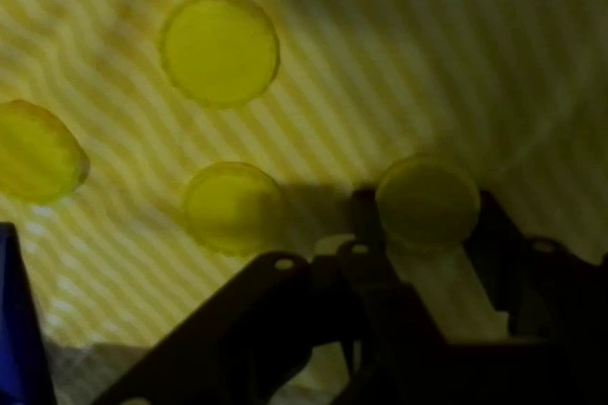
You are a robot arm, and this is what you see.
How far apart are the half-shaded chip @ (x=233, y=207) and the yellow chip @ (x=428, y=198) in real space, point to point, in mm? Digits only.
61

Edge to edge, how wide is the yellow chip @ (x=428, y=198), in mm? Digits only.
33

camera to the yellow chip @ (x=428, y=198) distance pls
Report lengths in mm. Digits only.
156

